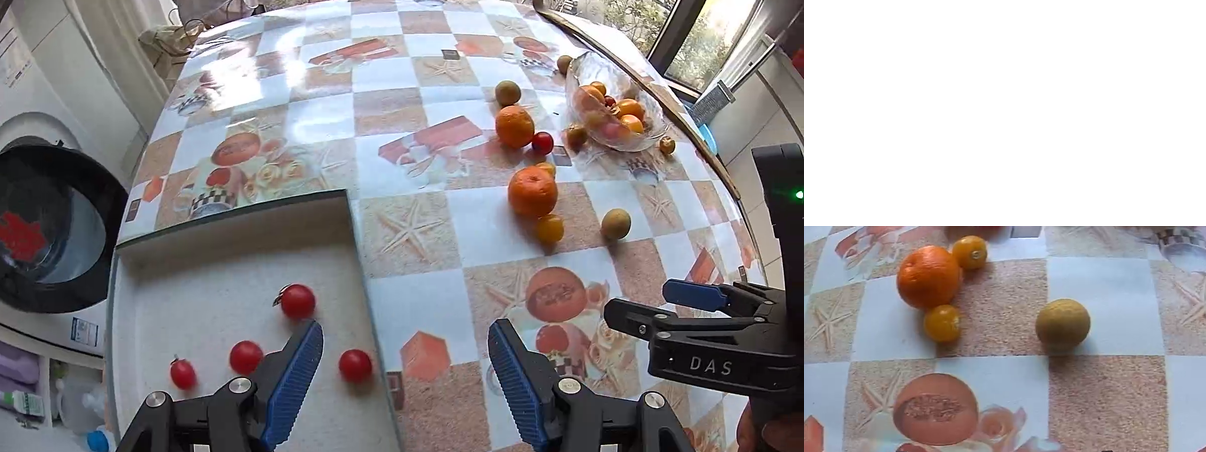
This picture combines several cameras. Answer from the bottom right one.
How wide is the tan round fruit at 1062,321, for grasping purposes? Roughly 28 mm.
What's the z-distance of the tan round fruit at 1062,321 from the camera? Close to 134 mm.
